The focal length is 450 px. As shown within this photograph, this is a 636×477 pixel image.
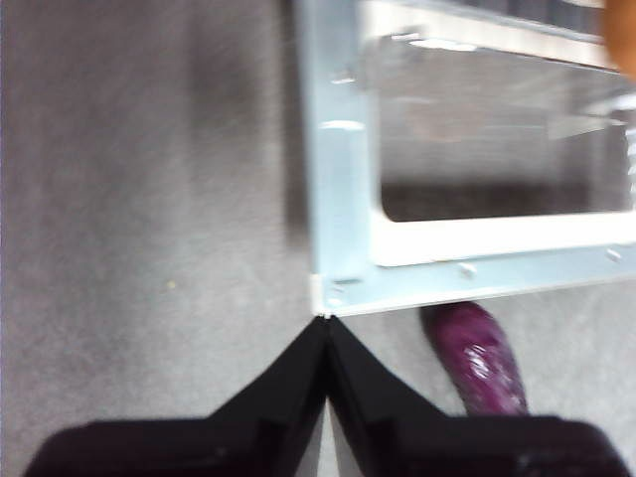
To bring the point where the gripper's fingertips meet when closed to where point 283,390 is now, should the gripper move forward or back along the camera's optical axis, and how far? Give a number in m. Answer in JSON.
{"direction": "back", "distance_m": 0.035}

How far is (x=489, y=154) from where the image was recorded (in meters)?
0.29

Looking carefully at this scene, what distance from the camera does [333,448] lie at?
26.3 centimetres

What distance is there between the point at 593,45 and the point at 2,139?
315 millimetres

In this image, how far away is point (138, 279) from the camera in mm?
209

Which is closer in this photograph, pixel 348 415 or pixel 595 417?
pixel 348 415

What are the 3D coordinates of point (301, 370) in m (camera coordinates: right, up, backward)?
(-0.005, -0.028, -0.096)

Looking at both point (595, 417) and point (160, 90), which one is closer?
point (160, 90)

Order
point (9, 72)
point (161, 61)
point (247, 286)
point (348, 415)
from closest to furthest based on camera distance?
1. point (348, 415)
2. point (9, 72)
3. point (161, 61)
4. point (247, 286)

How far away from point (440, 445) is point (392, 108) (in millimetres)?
229

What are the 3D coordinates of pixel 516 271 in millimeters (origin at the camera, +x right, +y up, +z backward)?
(103, -18, -244)

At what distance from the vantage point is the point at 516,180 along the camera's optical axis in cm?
30.3

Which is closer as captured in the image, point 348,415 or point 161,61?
point 348,415

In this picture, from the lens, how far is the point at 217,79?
21.5 cm

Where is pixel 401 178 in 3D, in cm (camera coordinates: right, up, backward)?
(4.5, 3.6, -26.5)

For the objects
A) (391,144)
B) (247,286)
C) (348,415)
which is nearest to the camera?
(348,415)

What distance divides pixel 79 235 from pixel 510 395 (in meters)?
0.25

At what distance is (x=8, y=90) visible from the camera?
181mm

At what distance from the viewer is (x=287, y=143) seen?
0.23 m

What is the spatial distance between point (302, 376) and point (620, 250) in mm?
267

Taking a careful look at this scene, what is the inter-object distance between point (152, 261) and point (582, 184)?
0.982 feet

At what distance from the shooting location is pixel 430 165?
273 mm

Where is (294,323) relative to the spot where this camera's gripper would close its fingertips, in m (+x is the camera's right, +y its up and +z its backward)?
(-0.018, -0.016, -0.122)

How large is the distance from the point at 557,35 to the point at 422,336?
193mm

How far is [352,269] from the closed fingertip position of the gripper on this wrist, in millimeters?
81

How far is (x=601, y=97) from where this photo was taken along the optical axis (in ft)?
1.09

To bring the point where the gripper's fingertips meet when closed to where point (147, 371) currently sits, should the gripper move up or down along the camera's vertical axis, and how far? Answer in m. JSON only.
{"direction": "down", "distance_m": 0.033}
